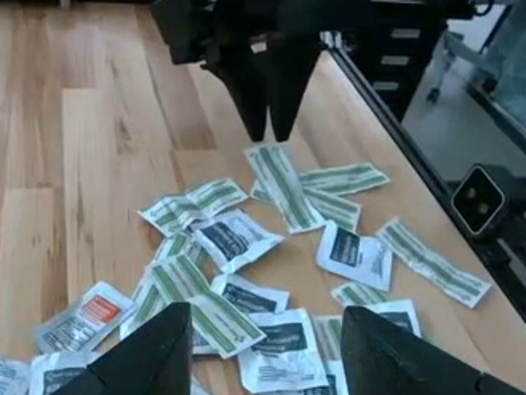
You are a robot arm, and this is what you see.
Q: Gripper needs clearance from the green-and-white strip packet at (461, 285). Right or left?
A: left
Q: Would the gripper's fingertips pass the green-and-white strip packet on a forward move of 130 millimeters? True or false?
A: false
